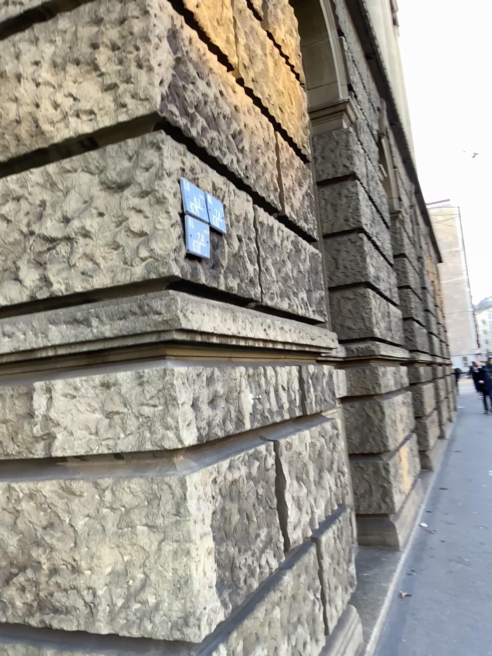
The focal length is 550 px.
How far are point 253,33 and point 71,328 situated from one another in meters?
1.84

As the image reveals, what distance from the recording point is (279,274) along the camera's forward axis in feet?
8.38

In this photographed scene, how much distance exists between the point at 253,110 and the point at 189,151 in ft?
2.85

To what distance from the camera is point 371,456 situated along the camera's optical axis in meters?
4.73

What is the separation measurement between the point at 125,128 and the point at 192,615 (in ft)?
4.83

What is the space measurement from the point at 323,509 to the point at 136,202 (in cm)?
180

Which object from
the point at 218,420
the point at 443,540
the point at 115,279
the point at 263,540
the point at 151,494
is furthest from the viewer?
the point at 443,540

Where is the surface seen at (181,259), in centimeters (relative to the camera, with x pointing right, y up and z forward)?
(-20, 19, 169)

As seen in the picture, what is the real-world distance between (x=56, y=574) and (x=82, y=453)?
1.24 feet

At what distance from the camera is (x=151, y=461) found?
66.7 inches

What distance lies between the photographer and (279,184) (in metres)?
2.83

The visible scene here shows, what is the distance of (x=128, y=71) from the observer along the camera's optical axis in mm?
1708

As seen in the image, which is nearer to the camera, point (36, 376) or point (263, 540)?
point (36, 376)

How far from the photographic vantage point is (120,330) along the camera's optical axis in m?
1.63

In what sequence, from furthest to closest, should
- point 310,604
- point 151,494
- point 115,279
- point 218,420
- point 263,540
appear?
1. point 310,604
2. point 263,540
3. point 218,420
4. point 115,279
5. point 151,494

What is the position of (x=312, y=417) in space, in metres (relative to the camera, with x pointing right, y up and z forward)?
(0.35, -0.50, 2.83)

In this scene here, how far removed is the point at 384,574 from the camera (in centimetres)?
398

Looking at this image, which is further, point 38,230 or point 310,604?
point 310,604

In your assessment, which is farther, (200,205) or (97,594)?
(200,205)

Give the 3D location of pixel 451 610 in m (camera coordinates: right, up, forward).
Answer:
(1.34, -1.88, 3.55)

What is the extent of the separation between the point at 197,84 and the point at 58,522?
1569 millimetres

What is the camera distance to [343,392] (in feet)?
15.4

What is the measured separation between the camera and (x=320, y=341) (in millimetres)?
3020
